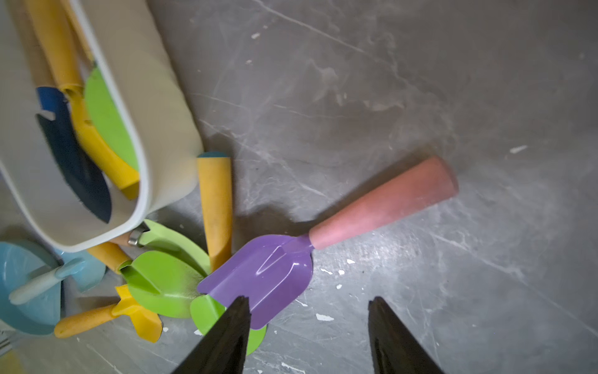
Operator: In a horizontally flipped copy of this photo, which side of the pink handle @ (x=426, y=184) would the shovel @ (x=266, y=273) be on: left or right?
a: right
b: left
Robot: a
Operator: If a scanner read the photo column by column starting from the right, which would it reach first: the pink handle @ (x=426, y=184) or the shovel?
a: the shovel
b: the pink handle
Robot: b
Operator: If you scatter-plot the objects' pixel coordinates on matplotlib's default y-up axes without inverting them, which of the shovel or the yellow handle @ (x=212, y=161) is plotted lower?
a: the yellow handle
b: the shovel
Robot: a
